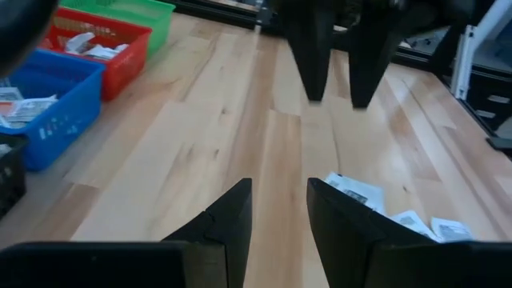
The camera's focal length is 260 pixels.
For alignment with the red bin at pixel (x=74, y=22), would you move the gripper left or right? Left
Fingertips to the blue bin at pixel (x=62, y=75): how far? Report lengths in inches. Approximately 11.0 inches
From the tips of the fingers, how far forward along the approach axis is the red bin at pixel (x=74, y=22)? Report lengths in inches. Approximately 11.2 inches
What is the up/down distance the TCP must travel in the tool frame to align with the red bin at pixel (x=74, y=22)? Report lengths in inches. 3.7 inches up
